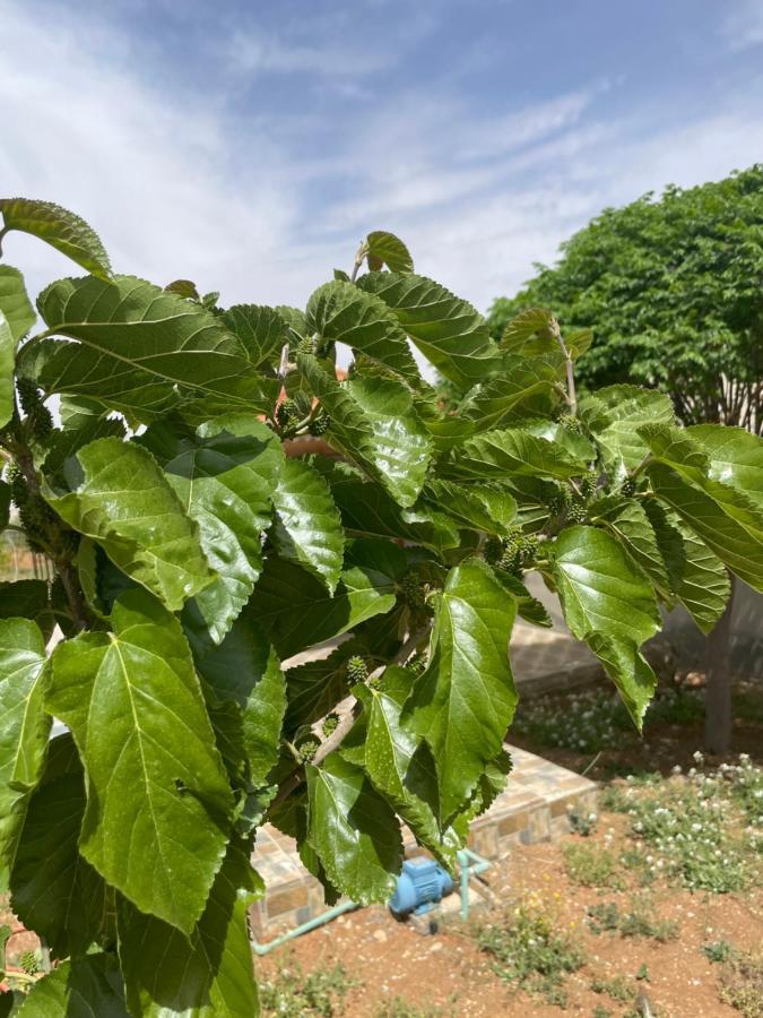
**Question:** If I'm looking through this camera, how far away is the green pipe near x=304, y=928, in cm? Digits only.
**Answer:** 476.3

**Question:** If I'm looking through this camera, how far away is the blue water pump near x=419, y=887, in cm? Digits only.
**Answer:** 480.9

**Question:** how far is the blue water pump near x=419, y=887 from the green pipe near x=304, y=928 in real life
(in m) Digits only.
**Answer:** 0.508

